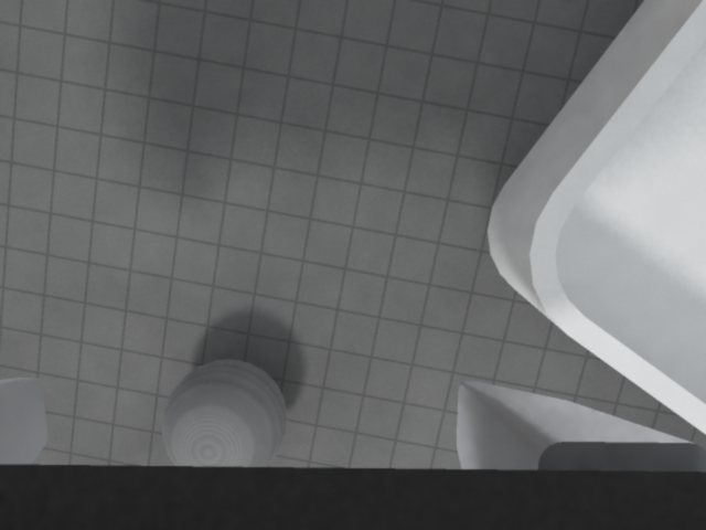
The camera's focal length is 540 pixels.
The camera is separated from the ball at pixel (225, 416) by 171 mm.
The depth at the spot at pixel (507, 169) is 192 mm.
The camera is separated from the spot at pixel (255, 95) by 191 mm.
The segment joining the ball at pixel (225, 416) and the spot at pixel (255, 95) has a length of 110 mm.
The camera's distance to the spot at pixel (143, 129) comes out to 194 mm.
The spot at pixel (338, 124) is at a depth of 191 mm.
